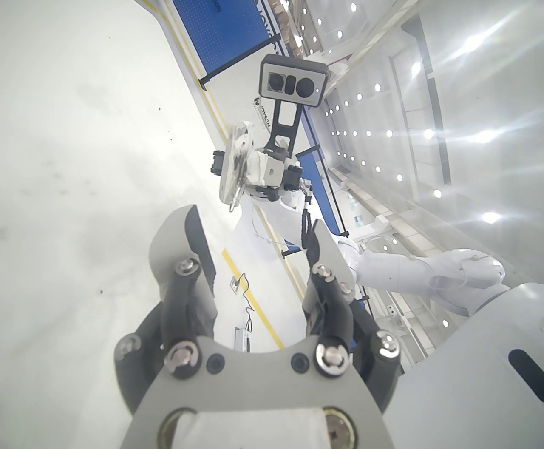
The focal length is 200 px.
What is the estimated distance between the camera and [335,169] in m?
7.756

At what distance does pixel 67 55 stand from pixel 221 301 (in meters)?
1.509

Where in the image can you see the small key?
(233, 204)

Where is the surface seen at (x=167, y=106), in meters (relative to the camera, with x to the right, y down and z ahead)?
(-0.211, -0.255, 0.432)

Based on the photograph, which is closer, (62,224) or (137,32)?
(62,224)

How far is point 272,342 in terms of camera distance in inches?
78.52

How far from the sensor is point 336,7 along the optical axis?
4.879 m

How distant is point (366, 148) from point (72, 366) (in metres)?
7.824

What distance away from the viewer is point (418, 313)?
185.09 inches

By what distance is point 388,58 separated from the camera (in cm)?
441.1

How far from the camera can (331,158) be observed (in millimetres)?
7884

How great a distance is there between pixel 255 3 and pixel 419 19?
333.3cm

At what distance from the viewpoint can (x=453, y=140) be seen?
145.07 inches

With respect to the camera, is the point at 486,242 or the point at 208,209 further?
the point at 486,242

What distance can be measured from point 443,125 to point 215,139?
438.8 cm

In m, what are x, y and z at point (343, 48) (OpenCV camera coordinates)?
(2.211, -4.919, 5.407)

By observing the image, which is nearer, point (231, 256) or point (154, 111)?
point (154, 111)

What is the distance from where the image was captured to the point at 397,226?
5.953 metres
